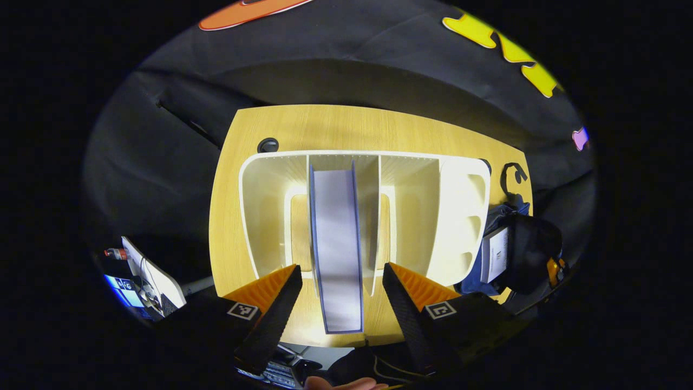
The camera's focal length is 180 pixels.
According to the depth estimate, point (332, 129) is 15 inches from the camera.
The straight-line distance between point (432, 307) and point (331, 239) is 3 inches.
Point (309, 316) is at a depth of 13 inches.
